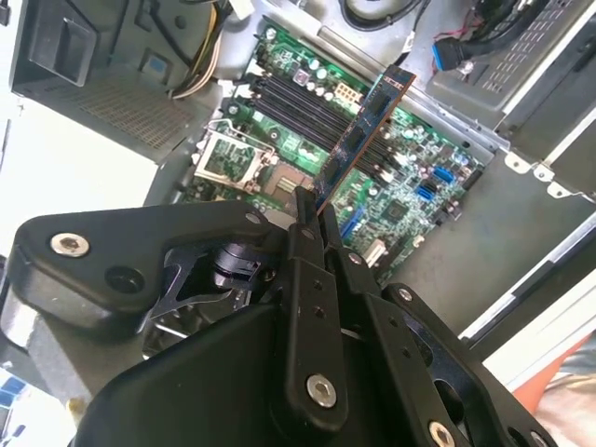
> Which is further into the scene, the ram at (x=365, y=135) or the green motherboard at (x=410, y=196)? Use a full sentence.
When the ram at (x=365, y=135) and the green motherboard at (x=410, y=196) are compared by camera distance, the farther is the green motherboard.
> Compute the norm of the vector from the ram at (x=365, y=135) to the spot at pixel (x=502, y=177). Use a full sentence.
The segment joining the ram at (x=365, y=135) and the spot at pixel (x=502, y=177) has a length of 257 mm.
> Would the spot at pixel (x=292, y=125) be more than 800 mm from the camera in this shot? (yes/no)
no
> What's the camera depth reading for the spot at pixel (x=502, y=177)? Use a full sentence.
The spot at pixel (x=502, y=177) has a depth from the camera of 338 mm.
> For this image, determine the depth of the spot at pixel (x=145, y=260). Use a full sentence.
The z-distance from the camera to the spot at pixel (x=145, y=260) is 76 mm.
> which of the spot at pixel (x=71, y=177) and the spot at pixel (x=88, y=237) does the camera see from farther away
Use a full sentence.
Given the spot at pixel (x=71, y=177) and the spot at pixel (x=88, y=237), the farther one from the lens is the spot at pixel (x=71, y=177).
